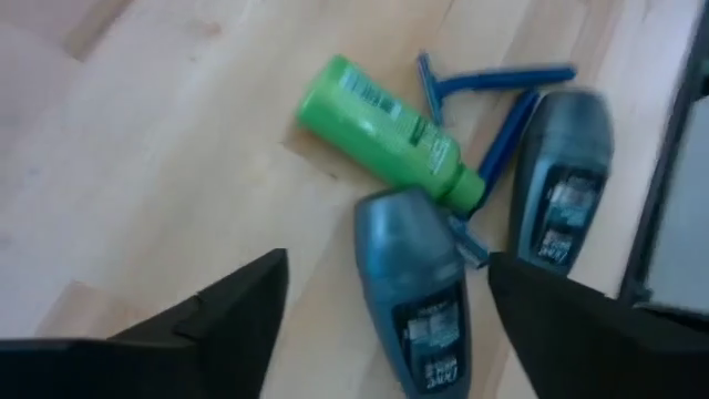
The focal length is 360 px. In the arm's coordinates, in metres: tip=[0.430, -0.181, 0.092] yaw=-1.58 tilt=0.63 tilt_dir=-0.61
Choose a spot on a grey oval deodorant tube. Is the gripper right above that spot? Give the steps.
Grey oval deodorant tube: at (413, 290)
Spot straight below the gripper: (323, 264)
Offset right in the picture ≈ 0.027 m
Offset up in the picture ≈ -0.011 m
Picture right, in the arm's axes = (cos(yaw), sin(yaw)) = (cos(-1.58), sin(-1.58)) = (-0.009, -1.000)
Picture up, in the arm's axes = (-sin(yaw), cos(yaw)) = (1.000, -0.009)
Move = offset right · picture right + offset up · picture up = 0.027 · (-0.009, -1.000) + (-0.011) · (1.000, -0.009) = (-0.011, -0.027) m
Goal = tip + move = (0.430, -0.181) + (-0.011, -0.027) = (0.419, -0.208) m
Length of the move = √((-0.011)² + (-0.027)²) = 0.029 m
Lined up (within 0.02 m)? 0.029 ≥ 0.02, so no
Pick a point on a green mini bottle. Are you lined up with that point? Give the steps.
Green mini bottle: at (382, 120)
Spot straight below the gripper: (323, 264)
Offset right in the picture ≈ 0.018 m
Offset up in the picture ≈ 0.064 m
Picture right, in the arm's axes = (cos(yaw), sin(yaw)) = (cos(-1.58), sin(-1.58)) = (-0.009, -1.000)
Picture up, in the arm's axes = (-sin(yaw), cos(yaw)) = (1.000, -0.009)
Move = offset right · picture right + offset up · picture up = 0.018 · (-0.009, -1.000) + 0.064 · (1.000, -0.009) = (0.064, -0.019) m
Goal = tip + move = (0.430, -0.181) + (0.064, -0.019) = (0.494, -0.200) m
Length of the move = √(0.064² + (-0.019)²) = 0.067 m
Lined up (within 0.02 m)? 0.067 ≥ 0.02, so no
